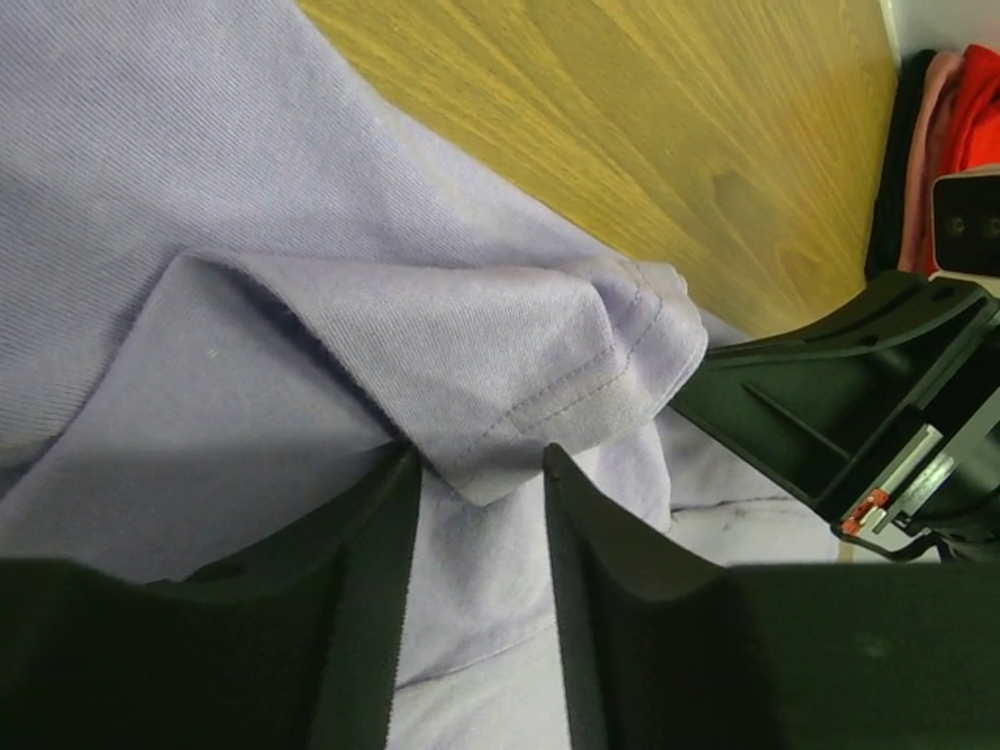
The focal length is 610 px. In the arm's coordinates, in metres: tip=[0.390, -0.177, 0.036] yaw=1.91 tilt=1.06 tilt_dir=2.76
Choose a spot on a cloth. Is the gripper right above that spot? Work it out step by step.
Cloth: pixel (266, 285)
Going straight down, the gripper lands at: (477, 459)
Offset right in the image ≈ -0.054 m
Offset up in the image ≈ 0.041 m
Image right, in the arm's axes = (cos(yaw), sin(yaw)) = (cos(1.91), sin(1.91)) = (-0.333, 0.943)
Image up, in the arm's axes = (-sin(yaw), cos(yaw)) = (-0.943, -0.333)
Move = offset right * image right + offset up * image up = -0.054 * (-0.333, 0.943) + 0.041 * (-0.943, -0.333) = (-0.021, -0.065) m
Target = tip + move = (0.390, -0.177) + (-0.021, -0.065) = (0.369, -0.242) m
Length of the move = sqrt((-0.021)^2 + (-0.065)^2) = 0.068 m
Lined up (within 0.02 m)? 0.068 >= 0.02, so no
